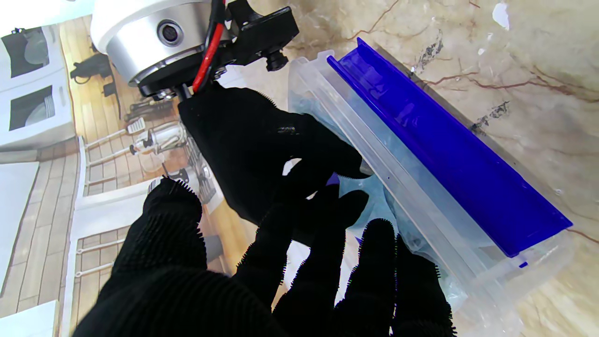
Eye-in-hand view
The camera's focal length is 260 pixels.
### I'd like to know which is nearer the camera: the spot at (66, 46) or the spot at (80, 145).
The spot at (80, 145).

### Is the gap between the camera and the spot at (282, 115) smaller than 290mm? Answer yes or no.
Yes.

### Measure how far the spot at (80, 145) and the spot at (57, 146) are from each other.
57mm.

### I wonder if the spot at (145, 22) is further away from the camera than the spot at (57, 146). Answer yes or no.
No.

### between the spot at (128, 164) and the spot at (253, 181) which is further from camera
The spot at (128, 164).

### Please give distance of the spot at (66, 46) from the spot at (145, 22).
970mm.

